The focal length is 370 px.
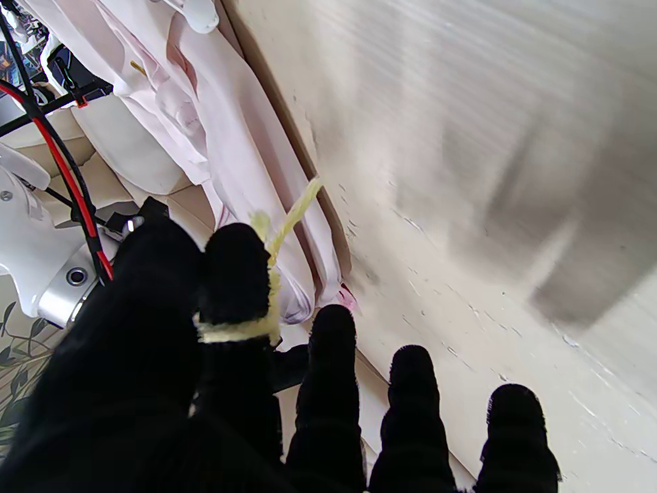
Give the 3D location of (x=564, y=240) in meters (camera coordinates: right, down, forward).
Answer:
(0.082, -0.002, 0.126)

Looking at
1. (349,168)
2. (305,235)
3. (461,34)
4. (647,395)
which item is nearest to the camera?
(461,34)

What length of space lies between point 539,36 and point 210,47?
0.598 feet

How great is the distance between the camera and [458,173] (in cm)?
15.0

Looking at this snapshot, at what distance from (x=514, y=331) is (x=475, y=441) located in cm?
27.4

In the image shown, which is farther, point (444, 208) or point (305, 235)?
point (305, 235)

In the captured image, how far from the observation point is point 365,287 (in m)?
0.369

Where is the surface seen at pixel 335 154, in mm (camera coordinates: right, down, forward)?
(4, -57, 234)

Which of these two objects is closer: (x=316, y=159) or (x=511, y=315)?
(x=511, y=315)

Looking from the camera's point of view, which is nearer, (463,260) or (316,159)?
(463,260)

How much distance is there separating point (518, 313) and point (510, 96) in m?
0.108

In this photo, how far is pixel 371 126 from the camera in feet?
0.596

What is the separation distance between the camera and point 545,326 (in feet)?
0.542

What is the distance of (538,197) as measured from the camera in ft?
0.410

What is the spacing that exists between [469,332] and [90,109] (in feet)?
3.196

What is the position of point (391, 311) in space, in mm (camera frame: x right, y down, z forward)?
(59, 61, 347)

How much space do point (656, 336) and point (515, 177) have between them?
0.229 ft

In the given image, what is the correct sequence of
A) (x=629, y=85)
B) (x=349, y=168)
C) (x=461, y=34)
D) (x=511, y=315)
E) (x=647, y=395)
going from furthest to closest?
1. (x=349, y=168)
2. (x=511, y=315)
3. (x=647, y=395)
4. (x=461, y=34)
5. (x=629, y=85)

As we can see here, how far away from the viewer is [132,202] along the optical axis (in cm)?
84.3

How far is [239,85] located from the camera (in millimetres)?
229

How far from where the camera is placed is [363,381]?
0.559 metres

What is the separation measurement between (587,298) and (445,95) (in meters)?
0.091

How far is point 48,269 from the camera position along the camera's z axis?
24.9 cm
